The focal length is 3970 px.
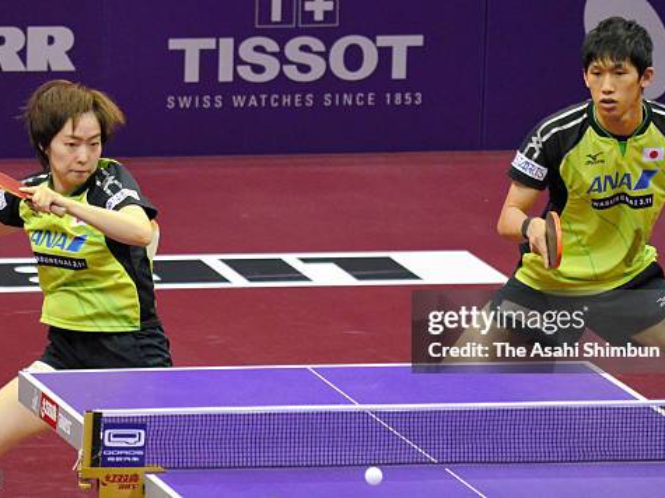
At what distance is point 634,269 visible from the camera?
15243mm

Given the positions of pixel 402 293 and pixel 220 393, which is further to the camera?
pixel 402 293

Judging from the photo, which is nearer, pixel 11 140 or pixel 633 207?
pixel 633 207

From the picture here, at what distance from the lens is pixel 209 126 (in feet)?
94.0

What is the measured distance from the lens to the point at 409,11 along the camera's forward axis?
28.8 m

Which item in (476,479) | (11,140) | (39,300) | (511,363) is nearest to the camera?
(476,479)

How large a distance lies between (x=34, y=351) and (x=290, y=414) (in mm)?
7546

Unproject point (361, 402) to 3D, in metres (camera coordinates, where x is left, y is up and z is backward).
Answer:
(-0.10, -0.50, -13.06)

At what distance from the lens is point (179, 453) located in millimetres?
11878

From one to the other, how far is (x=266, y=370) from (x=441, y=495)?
2656 millimetres

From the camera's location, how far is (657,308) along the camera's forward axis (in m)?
14.9

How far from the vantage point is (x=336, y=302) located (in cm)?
2219

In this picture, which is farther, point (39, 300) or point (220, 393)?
point (39, 300)

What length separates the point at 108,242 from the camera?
1341cm

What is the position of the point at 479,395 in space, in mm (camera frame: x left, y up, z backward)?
(-493, -491, -13322)

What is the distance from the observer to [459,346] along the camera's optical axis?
14845 millimetres

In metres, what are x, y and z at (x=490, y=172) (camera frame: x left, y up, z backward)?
(-1.13, 0.55, -28.41)

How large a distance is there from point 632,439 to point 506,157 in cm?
1691

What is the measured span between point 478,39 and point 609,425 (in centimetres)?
1673

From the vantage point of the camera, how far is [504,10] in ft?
95.9

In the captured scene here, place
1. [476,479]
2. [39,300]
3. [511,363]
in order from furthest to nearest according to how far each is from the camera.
[39,300] → [511,363] → [476,479]

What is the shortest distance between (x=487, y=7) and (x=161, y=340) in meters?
15.5

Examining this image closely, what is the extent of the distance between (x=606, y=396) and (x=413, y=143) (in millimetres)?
16086
